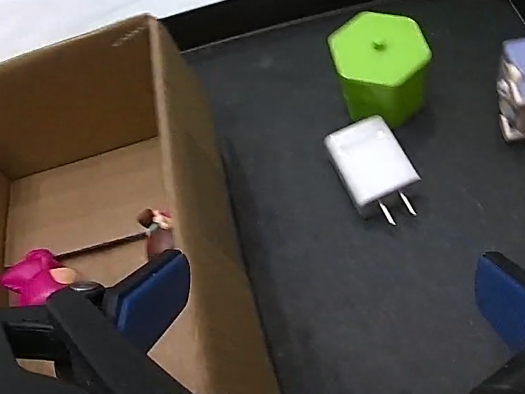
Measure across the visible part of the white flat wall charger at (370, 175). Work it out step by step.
Actual span ~ 3.6 cm
Endpoints: (345, 188), (407, 157)
Span in pixels = sqrt((407 - 345)**2 + (188 - 157)**2) = 69 px
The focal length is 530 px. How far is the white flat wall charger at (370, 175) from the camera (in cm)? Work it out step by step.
Distance from the camera = focal length * actual span / span in pixels = 530 * 3.6 / 69 = 27.7 cm
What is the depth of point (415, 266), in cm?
25.4
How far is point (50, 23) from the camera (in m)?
0.401
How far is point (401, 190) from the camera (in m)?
0.264
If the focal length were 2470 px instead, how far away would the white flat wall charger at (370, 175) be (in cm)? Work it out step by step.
Distance from the camera = focal length * actual span / span in pixels = 2470 * 3.6 / 69 = 128.9 cm
